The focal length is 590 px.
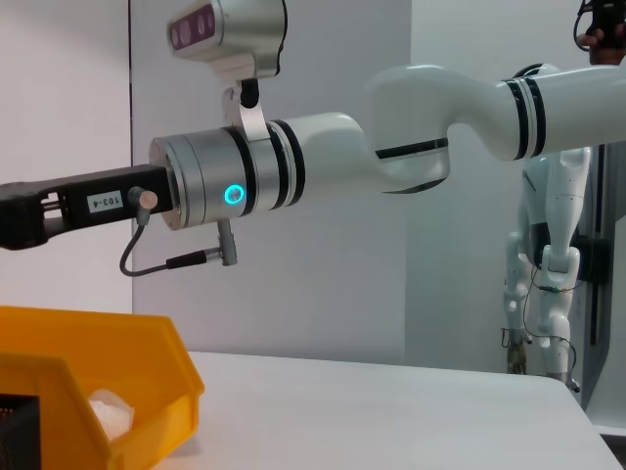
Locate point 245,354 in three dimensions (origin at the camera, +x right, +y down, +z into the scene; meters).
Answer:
(-0.087, 0.167, 0.846)

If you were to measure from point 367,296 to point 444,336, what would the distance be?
200.3cm

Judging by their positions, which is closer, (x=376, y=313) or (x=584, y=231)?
(x=376, y=313)

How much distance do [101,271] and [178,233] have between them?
4.83 inches

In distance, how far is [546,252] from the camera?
1.781 metres

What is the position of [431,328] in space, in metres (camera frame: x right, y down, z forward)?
(0.574, 0.417, 2.742)

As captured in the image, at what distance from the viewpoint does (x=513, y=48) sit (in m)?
2.479

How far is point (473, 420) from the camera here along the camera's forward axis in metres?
0.609

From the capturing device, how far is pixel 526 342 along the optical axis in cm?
229.6

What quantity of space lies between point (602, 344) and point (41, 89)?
5.933 feet

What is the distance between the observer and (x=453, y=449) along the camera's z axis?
21.29 inches

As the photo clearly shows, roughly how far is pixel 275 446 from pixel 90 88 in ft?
1.670

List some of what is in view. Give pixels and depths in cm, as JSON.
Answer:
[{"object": "yellow bin", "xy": [117, 393], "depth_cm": 52.1}]

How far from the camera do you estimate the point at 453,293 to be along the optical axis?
106.85 inches

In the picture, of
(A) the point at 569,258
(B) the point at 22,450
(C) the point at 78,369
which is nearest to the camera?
(B) the point at 22,450

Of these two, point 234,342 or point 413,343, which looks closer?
point 234,342

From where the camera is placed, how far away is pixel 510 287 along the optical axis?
2.272 meters

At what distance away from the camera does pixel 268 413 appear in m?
0.623
